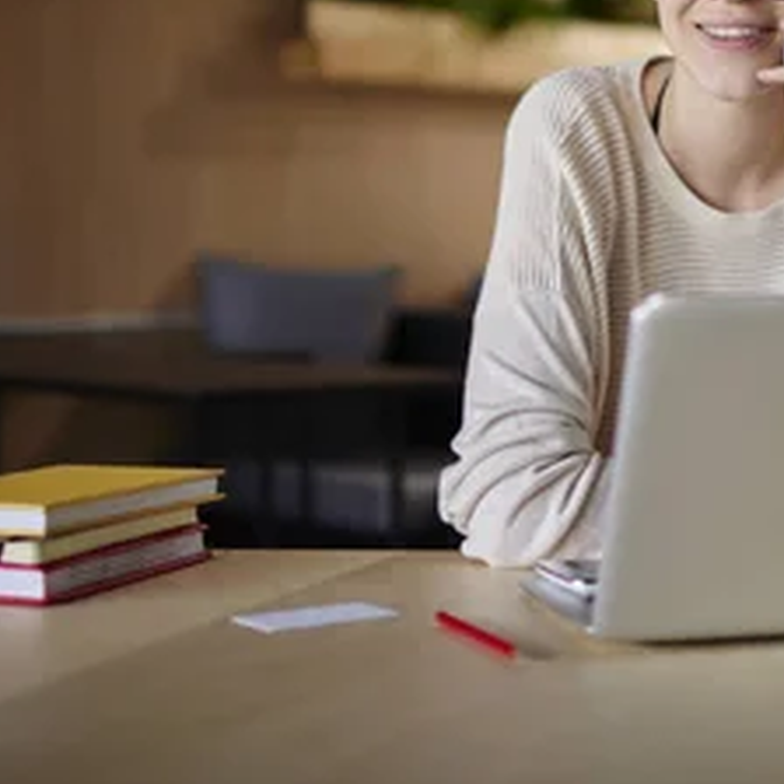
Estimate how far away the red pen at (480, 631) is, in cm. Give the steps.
Edge pixels: (434, 614), (518, 653)
Physical size parallel to the image plane ≈ 6.3 cm
Size in the image = √((518 − 434)² + (653 − 614)²) = 93 px
Focal length ≈ 2060 px
Distance from the camera = focal length × physical size / size in the image = 2060 × 6.3 / 93 = 139.5 cm
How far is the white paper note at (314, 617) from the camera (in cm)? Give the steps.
Edge pixels: (239, 627), (391, 607)
Physical size parallel to the image plane ≈ 11.1 cm
Size in the image = √((391 − 239)² + (627 − 607)²) = 153 px
Distance from the camera = focal length × physical size / size in the image = 2060 × 11.1 / 153 = 149.5 cm
